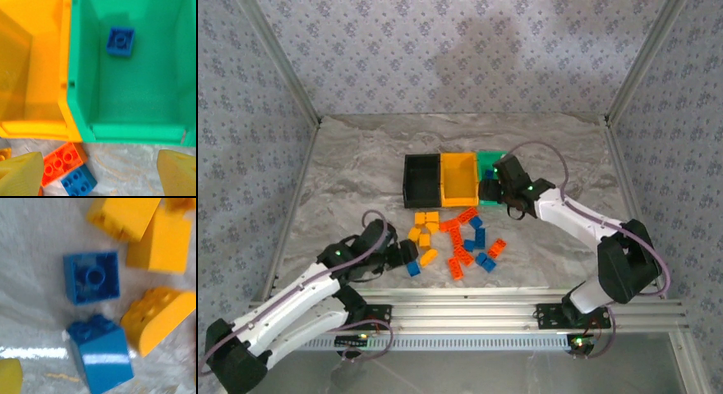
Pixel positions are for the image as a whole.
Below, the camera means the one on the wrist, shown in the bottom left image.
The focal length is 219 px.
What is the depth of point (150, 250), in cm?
14.4
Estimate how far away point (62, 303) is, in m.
0.155
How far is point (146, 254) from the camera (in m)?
0.148
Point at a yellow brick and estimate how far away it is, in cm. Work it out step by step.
Position in the image: (160, 318)
Opposite edges: (142, 297), (173, 329)
Size in the image = √((173 − 142)² + (329 − 297)²) = 45 px
Physical size ≈ 3.4 cm
Depth = focal length × physical size ÷ size in the image = 219 × 3.4 ÷ 45 = 16.5 cm
